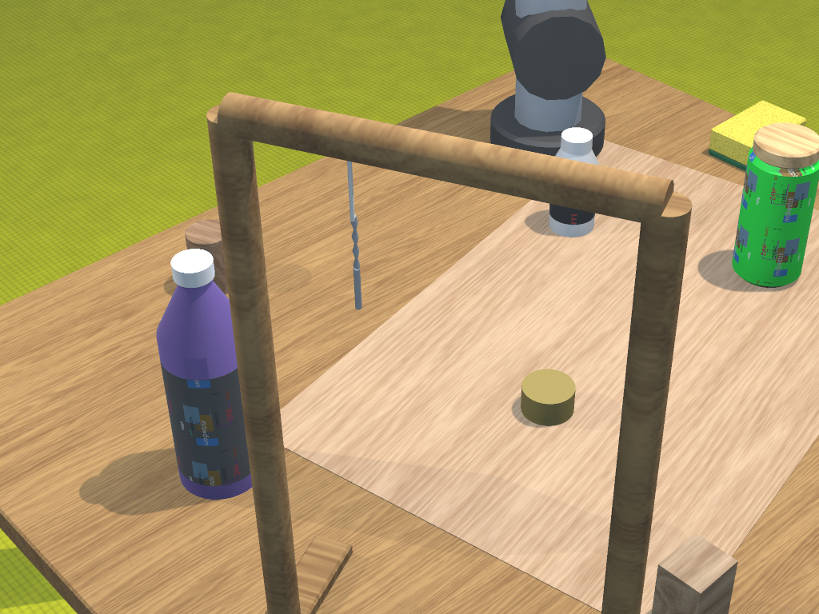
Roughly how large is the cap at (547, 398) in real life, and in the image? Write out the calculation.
Physical span: about 4.9 cm
Endpoints: (546, 425), (549, 369)
Span in the image = sqrt((549 - 546)^2 + (425 - 369)^2) = 56 px
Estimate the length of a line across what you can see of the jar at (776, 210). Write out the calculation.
Physical span: about 15.4 cm
Endpoints: (765, 287), (790, 123)
Span in the image = sqrt((790 - 765)^2 + (287 - 123)^2) = 166 px
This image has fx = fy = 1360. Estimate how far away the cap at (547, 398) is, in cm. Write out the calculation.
Depth = focal length * physical span / span in the image = 1360 * 4.9 / 56 = 119.0 cm
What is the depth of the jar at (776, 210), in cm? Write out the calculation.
Depth = focal length * physical span / span in the image = 1360 * 15.4 / 166 = 126.2 cm
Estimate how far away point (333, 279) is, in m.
1.303
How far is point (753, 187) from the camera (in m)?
1.224
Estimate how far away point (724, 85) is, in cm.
344.5
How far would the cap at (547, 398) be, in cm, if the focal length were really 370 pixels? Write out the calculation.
Depth = focal length * physical span / span in the image = 370 * 4.9 / 56 = 32.4 cm
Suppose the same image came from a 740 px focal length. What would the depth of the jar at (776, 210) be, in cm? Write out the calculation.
Depth = focal length * physical span / span in the image = 740 * 15.4 / 166 = 68.7 cm
